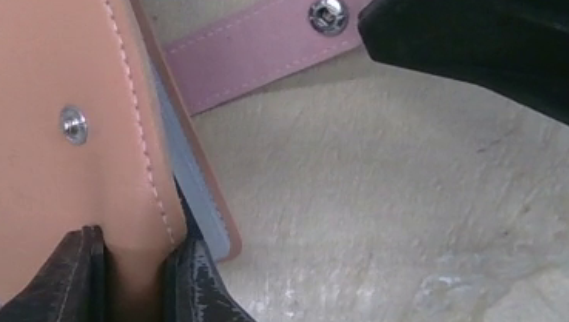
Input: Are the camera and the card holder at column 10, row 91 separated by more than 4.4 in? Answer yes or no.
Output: yes
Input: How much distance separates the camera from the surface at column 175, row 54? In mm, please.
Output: Maybe 180 mm.
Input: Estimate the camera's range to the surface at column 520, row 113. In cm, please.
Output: Around 20.1 cm.
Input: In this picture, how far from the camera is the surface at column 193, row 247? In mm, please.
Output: The depth is 129 mm.
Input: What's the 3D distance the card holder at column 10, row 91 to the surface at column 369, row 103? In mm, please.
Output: They're about 99 mm apart.
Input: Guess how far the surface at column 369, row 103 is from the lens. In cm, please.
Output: Approximately 19.3 cm.
